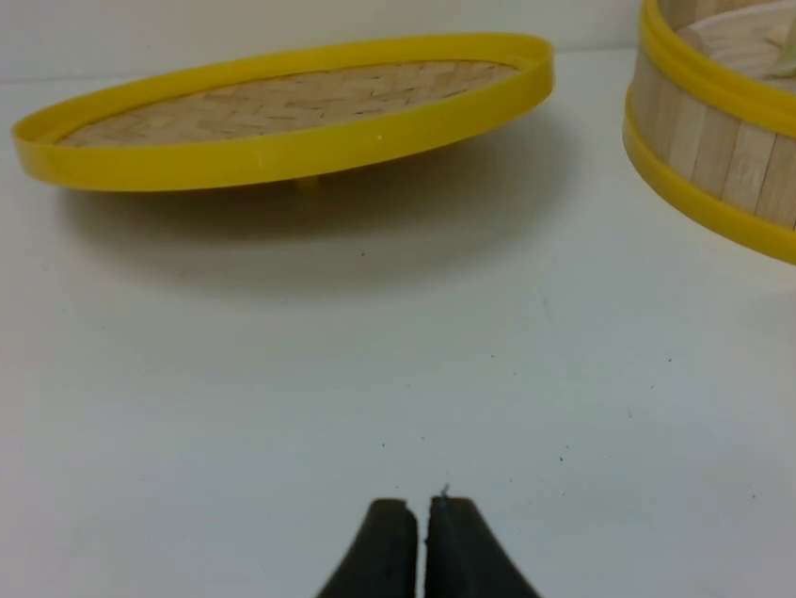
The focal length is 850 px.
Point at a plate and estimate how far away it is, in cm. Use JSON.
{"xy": [344, 86], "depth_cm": 47.2}
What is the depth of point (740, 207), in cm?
40.0
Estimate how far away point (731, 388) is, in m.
0.338
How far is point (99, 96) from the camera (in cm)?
46.2
